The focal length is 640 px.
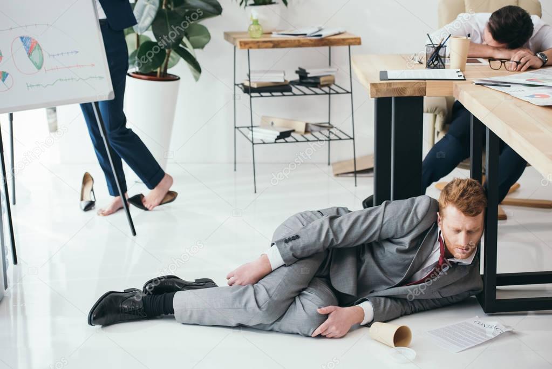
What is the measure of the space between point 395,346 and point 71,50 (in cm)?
155

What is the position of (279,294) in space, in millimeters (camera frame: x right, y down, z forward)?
(11, 316, 1830)

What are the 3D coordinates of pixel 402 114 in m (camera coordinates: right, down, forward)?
(0.41, -0.23, 2.07)

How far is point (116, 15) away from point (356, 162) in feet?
5.24

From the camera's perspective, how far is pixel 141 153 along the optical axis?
9.37ft

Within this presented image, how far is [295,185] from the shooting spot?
3.36m

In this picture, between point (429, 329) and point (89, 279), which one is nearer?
point (429, 329)

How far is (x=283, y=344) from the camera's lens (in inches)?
72.1

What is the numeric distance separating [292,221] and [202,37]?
5.40ft

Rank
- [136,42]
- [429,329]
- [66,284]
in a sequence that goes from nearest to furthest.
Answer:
[429,329] < [66,284] < [136,42]

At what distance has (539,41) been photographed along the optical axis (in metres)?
2.59

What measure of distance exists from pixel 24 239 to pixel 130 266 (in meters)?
0.60

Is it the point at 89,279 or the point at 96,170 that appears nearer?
the point at 89,279

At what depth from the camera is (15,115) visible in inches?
144

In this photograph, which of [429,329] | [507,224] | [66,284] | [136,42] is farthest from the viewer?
[136,42]

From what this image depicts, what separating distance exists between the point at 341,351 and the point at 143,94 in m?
1.93

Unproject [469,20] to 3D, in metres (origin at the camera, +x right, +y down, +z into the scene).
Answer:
(0.82, -0.70, 2.71)

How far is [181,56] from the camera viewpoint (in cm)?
326

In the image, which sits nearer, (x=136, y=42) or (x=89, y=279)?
(x=89, y=279)

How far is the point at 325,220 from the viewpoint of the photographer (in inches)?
74.2

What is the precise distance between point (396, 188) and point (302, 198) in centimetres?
102

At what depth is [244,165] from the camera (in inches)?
148

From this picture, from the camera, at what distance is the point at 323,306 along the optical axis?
1855 millimetres
